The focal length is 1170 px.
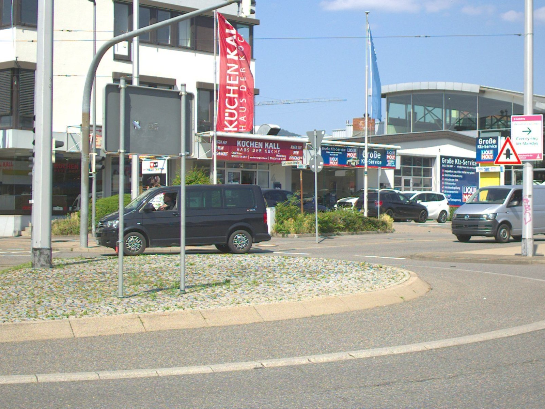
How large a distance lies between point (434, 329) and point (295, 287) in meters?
3.93

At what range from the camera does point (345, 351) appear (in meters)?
10.9

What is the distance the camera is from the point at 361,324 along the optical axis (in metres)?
13.0

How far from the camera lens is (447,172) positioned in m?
69.0

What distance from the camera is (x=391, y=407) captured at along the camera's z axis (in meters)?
8.48

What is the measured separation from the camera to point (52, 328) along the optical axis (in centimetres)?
1186

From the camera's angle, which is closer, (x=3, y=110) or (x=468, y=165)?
(x=3, y=110)

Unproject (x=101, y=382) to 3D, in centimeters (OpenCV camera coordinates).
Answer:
(-138, 142, 940)

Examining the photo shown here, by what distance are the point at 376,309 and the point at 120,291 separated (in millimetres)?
3656

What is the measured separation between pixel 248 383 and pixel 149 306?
13.5ft

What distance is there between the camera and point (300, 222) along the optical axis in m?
40.0

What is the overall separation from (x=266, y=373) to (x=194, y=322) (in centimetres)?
277

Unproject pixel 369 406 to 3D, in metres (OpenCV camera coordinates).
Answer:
(0.70, 1.44, 8.41)

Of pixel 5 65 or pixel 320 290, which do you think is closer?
pixel 320 290

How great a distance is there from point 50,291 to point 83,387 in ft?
23.7

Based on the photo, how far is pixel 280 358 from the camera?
10466 mm

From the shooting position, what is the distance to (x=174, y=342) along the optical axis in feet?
38.1

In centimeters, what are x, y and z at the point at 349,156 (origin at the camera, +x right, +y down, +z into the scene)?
(390, -239, 5886)

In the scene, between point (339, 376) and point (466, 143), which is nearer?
point (339, 376)

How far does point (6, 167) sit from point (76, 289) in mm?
36628

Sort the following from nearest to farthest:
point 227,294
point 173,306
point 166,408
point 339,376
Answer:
point 166,408 → point 339,376 → point 173,306 → point 227,294

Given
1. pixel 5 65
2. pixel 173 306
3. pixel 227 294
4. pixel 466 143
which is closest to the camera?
pixel 173 306

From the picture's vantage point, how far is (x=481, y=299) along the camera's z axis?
53.0ft
